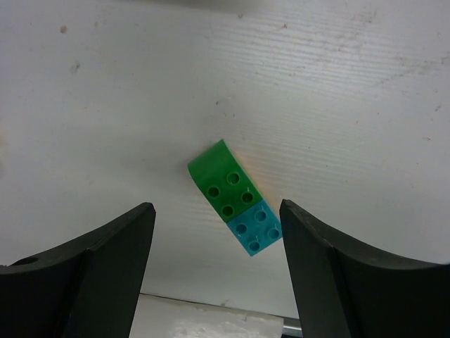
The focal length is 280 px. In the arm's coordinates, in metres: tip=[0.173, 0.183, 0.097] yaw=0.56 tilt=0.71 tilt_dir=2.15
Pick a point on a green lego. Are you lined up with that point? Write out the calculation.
Green lego: pixel (218, 174)
Spot straight below the gripper: (219, 191)
Gap right in the picture ~ -0.001 m
Gap up in the picture ~ 0.011 m
Picture right, in the arm's axes = (cos(yaw), sin(yaw)) = (cos(0.56), sin(0.56)) = (0.847, 0.531)
Picture up, in the arm's axes = (-sin(yaw), cos(yaw)) = (-0.531, 0.847)
Move = gap right * picture right + gap up * picture up = -0.001 * (0.847, 0.531) + 0.011 * (-0.531, 0.847) = (-0.007, 0.009) m
Goal = tip + move = (0.173, 0.183) + (-0.007, 0.009) = (0.166, 0.192) m
Distance to move = sqrt((-0.007)**2 + 0.009**2) = 0.011 m
Lined up (within 0.02 m)? 0.011 < 0.02, so yes
